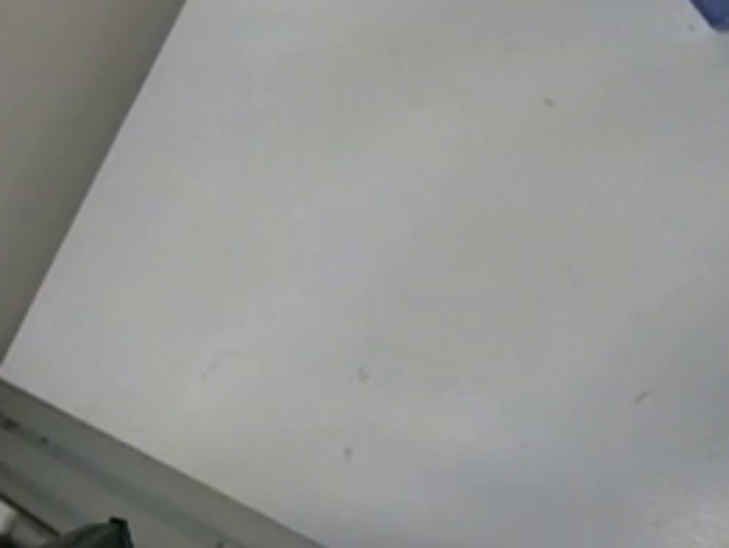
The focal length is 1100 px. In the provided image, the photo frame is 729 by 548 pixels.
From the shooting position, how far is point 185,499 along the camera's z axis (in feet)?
1.99

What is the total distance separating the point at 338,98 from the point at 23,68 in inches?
12.75

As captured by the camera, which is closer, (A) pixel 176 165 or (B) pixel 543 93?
(B) pixel 543 93

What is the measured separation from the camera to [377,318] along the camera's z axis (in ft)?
1.81

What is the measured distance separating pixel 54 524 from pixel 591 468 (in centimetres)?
41.8

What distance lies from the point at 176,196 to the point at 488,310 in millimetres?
324

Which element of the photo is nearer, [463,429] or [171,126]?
[463,429]

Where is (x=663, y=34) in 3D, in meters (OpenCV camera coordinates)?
(0.136, -0.108, 0.501)

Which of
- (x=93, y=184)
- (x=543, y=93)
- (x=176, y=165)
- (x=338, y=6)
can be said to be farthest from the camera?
(x=93, y=184)

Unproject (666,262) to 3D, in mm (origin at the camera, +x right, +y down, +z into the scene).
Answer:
(123, -4, 440)

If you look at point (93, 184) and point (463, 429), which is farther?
point (93, 184)

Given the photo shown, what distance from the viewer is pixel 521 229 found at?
50.8 centimetres

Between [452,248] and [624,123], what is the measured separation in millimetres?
102

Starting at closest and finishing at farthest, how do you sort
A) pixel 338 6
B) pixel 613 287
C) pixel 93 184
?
pixel 613 287 < pixel 338 6 < pixel 93 184

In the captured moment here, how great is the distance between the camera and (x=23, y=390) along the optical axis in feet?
2.63

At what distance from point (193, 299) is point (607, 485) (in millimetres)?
347

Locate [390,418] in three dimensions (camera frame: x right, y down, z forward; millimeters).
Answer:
(13, 69, 513)

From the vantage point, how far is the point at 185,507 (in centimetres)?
60.5

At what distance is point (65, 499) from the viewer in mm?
707

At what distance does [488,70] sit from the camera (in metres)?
0.58

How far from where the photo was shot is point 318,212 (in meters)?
0.63

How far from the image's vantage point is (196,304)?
0.68m

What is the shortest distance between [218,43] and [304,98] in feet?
0.48
